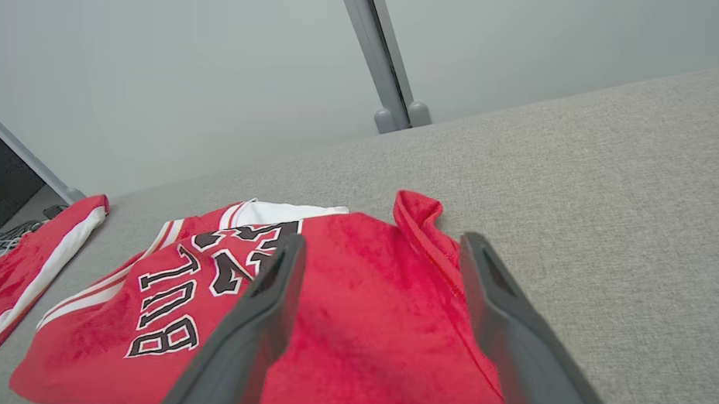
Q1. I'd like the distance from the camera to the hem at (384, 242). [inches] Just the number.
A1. 10.0

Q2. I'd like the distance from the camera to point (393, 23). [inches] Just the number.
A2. 25.1

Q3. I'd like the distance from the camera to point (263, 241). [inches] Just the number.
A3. 10.8

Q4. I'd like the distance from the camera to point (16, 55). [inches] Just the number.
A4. 32.6

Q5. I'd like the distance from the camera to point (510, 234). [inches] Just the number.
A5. 9.9

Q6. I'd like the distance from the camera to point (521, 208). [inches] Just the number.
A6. 10.5

